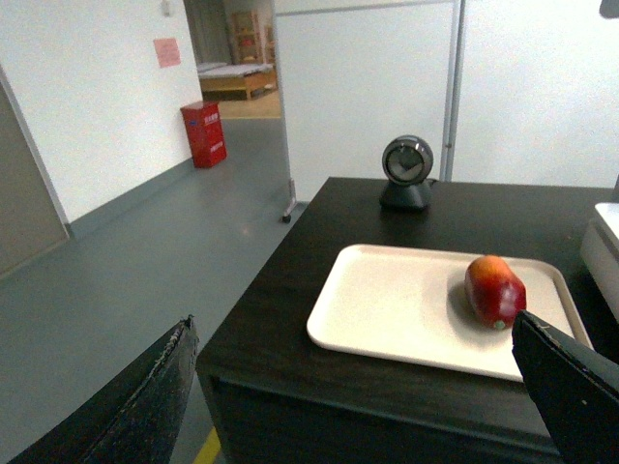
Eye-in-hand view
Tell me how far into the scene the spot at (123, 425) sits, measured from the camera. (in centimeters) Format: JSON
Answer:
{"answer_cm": 7.0}
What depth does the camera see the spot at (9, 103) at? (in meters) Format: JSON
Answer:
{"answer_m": 1.904}
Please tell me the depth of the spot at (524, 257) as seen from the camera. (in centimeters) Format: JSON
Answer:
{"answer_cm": 57.5}
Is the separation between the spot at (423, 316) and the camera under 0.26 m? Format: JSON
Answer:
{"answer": false}
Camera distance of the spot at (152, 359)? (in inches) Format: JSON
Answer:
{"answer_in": 3.2}
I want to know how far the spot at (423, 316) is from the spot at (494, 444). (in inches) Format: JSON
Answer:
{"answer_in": 6.2}
